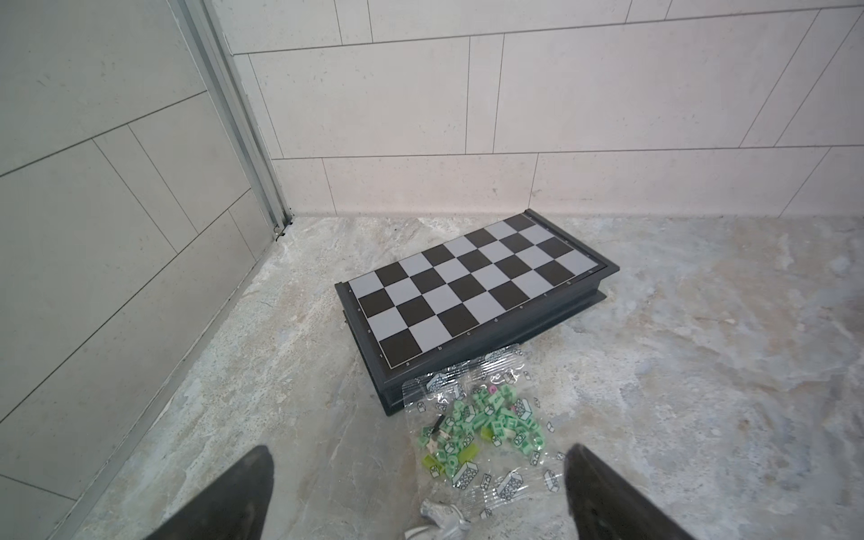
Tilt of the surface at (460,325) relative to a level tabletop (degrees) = 3
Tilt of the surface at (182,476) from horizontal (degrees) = 0
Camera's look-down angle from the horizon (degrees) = 40
